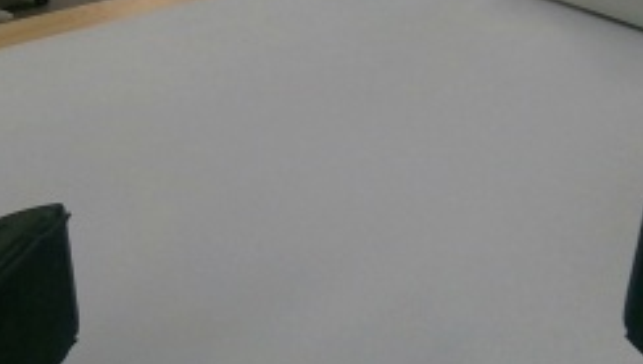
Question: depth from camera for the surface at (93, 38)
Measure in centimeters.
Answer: 37.0cm.

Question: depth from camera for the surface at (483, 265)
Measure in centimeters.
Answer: 22.0cm.

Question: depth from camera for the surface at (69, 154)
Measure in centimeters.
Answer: 26.6cm.

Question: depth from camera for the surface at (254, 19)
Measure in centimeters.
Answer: 40.1cm.

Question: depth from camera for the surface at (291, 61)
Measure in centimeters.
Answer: 35.1cm.

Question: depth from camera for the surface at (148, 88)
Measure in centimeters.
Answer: 32.0cm.

